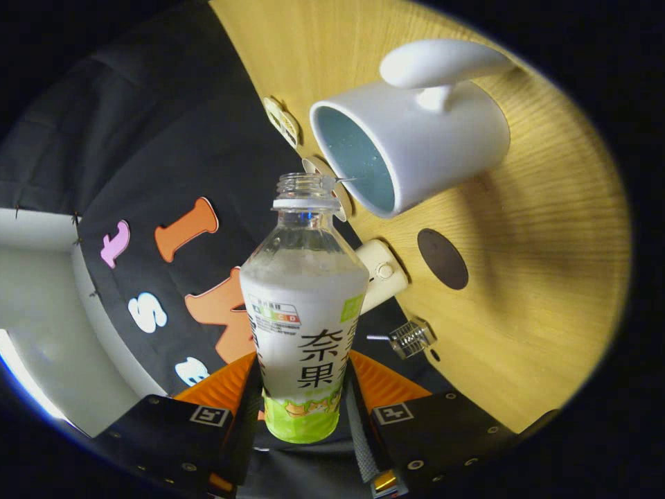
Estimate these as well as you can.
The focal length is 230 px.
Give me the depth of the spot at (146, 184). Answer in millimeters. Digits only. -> 702
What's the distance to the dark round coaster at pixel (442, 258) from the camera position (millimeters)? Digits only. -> 269
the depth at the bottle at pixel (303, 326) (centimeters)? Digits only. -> 8.4
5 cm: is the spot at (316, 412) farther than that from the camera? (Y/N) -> Y
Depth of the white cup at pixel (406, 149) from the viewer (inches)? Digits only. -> 3.1
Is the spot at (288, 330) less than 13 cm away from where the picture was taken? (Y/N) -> Y
